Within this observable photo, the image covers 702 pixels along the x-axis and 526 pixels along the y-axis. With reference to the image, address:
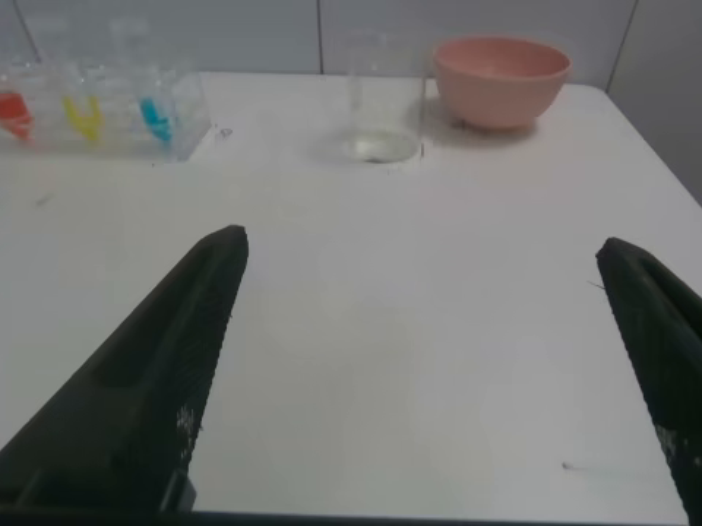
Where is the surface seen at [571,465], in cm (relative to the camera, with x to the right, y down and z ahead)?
(11.3, 10.4, 23.4)

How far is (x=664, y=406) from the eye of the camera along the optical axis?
0.09m

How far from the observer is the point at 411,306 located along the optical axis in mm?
323

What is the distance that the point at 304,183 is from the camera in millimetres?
448

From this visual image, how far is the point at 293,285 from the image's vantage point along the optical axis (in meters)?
0.34

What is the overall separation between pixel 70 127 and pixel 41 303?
0.25 metres

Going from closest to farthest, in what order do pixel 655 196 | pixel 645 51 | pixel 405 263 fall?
pixel 405 263, pixel 655 196, pixel 645 51

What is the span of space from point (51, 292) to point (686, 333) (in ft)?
1.23

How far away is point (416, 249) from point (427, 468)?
0.18 meters

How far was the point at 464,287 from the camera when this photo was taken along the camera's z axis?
1.102 feet

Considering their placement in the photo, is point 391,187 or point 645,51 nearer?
point 391,187

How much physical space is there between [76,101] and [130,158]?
0.07 metres

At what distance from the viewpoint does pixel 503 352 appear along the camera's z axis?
0.29 meters

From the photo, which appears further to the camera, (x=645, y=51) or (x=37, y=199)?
(x=645, y=51)

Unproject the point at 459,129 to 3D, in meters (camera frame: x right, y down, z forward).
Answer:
(0.124, -0.151, 0.532)

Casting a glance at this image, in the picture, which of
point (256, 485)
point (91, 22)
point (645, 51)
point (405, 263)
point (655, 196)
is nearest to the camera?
point (256, 485)

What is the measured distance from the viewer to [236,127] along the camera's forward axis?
1.781 feet

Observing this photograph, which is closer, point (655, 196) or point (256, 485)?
point (256, 485)

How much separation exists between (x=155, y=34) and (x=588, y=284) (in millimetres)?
636

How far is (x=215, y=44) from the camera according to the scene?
26.05 inches

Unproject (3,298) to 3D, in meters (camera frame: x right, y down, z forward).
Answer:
(-0.238, 0.025, 0.340)

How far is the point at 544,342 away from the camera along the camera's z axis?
0.30 metres

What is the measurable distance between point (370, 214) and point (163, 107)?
0.23 meters
